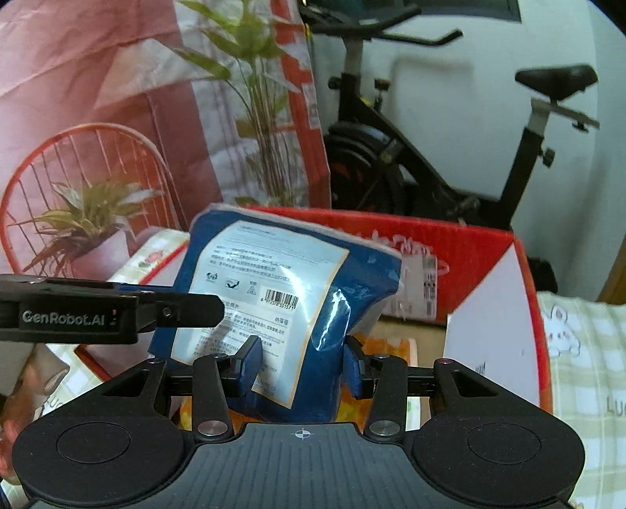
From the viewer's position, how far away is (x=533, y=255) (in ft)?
2.949

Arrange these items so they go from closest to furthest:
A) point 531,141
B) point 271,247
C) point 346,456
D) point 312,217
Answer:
point 346,456 < point 271,247 < point 312,217 < point 531,141

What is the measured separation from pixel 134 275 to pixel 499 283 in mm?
549

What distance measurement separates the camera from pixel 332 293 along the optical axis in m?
0.146

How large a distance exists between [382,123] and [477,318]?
0.795 metres

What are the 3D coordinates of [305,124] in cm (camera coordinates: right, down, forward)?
(1.6, -44.8, 80.2)

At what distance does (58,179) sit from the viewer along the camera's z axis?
0.395 meters

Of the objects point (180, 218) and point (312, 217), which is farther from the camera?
point (180, 218)

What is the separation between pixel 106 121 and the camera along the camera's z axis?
42.5cm

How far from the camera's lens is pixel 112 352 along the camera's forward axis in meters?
0.176

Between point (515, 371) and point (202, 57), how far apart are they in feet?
2.487

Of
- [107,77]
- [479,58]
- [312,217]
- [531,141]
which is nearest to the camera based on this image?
[312,217]

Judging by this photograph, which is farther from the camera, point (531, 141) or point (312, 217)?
point (531, 141)

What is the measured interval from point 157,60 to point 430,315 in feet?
2.231

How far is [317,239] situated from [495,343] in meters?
0.149

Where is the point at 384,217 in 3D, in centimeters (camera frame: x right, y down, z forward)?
(7.5, -5.0, 25.1)

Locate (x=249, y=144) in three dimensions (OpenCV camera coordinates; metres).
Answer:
(-0.133, -0.336, 0.704)

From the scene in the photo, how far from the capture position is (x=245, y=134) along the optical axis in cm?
68.3

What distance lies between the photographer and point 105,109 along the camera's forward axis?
1.351ft

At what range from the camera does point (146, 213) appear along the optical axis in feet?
1.883

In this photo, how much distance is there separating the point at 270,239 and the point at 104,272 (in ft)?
1.729

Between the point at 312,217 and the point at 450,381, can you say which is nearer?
the point at 450,381

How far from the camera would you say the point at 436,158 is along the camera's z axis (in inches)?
39.02
